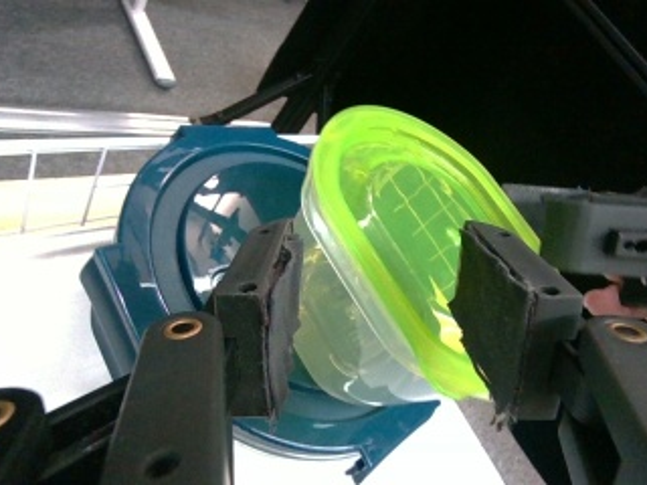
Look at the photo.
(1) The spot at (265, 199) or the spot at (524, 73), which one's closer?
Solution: spot at (265, 199)
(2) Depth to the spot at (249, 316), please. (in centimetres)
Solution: 7.7
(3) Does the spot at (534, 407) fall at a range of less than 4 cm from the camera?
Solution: no
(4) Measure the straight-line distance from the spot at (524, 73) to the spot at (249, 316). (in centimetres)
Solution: 109.3
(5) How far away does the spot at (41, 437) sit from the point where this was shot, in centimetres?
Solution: 5.7
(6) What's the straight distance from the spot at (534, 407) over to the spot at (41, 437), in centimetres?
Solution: 7.9
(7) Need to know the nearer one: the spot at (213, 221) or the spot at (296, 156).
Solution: spot at (213, 221)
